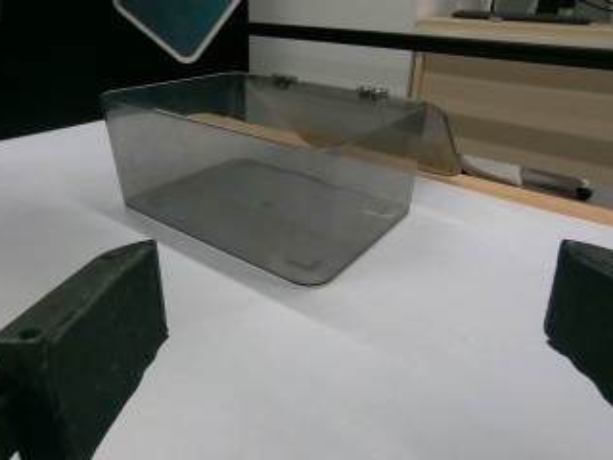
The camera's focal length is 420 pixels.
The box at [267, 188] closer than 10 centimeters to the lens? no
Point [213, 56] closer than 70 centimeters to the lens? no
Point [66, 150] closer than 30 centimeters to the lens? no
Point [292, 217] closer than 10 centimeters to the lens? no
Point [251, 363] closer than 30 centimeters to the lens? yes
